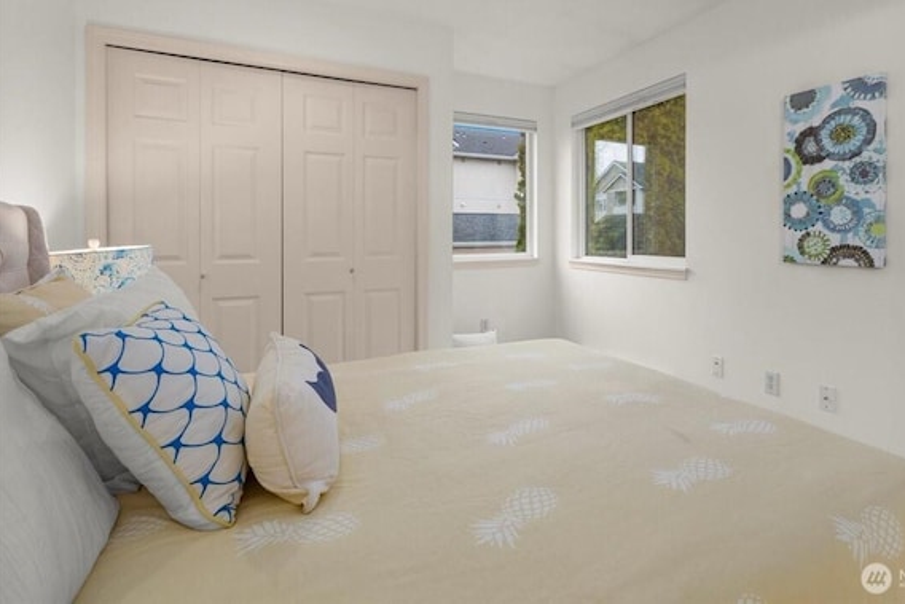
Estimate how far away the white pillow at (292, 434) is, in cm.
88.1
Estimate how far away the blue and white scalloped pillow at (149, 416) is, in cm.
78.8
